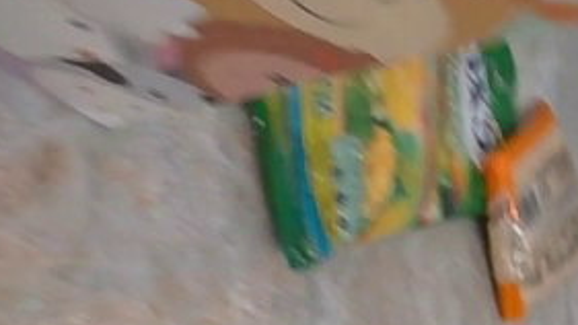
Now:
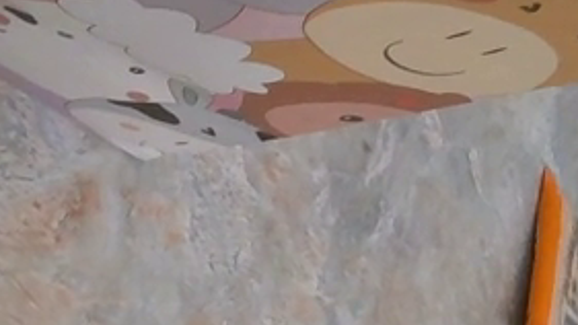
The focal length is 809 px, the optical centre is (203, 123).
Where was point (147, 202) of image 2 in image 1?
[114, 167]
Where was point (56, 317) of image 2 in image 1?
[22, 274]
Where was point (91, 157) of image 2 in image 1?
[56, 123]
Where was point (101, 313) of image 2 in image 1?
[68, 272]
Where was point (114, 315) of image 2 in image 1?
[81, 274]
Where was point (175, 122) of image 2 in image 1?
[125, 83]
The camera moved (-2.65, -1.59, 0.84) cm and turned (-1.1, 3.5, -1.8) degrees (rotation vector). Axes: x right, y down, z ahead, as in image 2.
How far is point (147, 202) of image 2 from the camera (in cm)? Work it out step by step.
Same point in image 1: (114, 167)
Lens distortion: small
Corrected for the turn = (114, 167) rotated by (1.1, -3.5, 1.8) degrees = (63, 148)
Shift in x = 63 - 147 = -84 px
Pixels from centre = 63 - 203 = -140 px
Depth = (focal length * move right - pixels from centre * move ahead) / shift = (809 * (-2.65) - (-140) * 0.84) / (-84) = (-2143.85 - (-117.6)) / (-84) = -2026.25 / (-84) = 24.1 cm
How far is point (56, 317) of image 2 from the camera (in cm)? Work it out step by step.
Same point in image 1: (22, 274)
Lens distortion: small
Corrected for the turn = (22, 274) rotated by (1.1, -3.5, 1.8) degrees = (-34, 254)
Shift in x = -34 - 56 = -90 px
Pixels from centre = -34 - 203 = -237 px
Depth = (focal length * move right - pixels from centre * move ahead) / shift = (809 * (-2.65) - (-237) * 0.84) / (-90) = (-2143.85 - (-199.08)) / (-90) = -1944.77 / (-90) = 21.6 cm
